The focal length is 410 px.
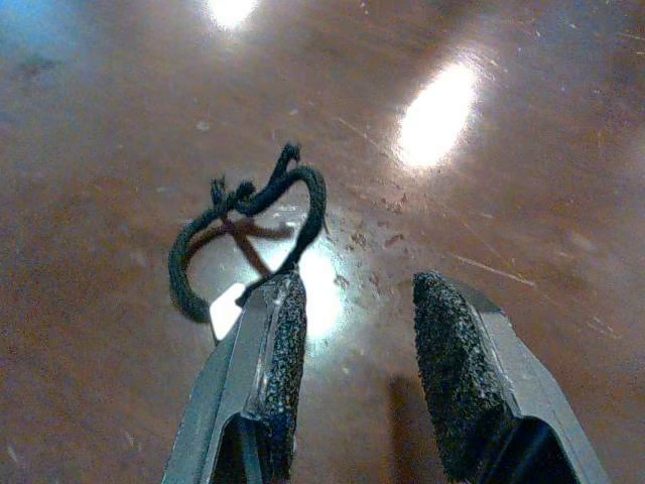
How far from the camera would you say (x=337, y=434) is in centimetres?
11.2

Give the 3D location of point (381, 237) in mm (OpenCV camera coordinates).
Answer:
(22, 0, 155)

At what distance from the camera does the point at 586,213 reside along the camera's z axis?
17.2 centimetres

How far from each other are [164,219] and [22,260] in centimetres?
4.5

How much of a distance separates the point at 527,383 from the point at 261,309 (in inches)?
2.01

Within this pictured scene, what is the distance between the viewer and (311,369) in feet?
0.40

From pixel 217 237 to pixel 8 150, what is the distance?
0.300 ft

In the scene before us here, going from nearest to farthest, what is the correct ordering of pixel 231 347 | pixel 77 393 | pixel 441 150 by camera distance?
1. pixel 231 347
2. pixel 77 393
3. pixel 441 150

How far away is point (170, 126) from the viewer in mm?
176

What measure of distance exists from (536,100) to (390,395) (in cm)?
18.3

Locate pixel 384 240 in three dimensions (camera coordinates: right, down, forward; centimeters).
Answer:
(2.3, 0.1, 15.4)

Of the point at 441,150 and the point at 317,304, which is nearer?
the point at 317,304

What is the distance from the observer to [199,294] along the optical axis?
132mm

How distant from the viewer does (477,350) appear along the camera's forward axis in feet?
0.24

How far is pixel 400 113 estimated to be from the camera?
0.20 meters

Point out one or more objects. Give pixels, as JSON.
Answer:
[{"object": "looped black cord", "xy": [248, 205]}]

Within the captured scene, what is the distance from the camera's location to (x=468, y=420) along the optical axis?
73 mm

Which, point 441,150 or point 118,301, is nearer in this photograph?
point 118,301
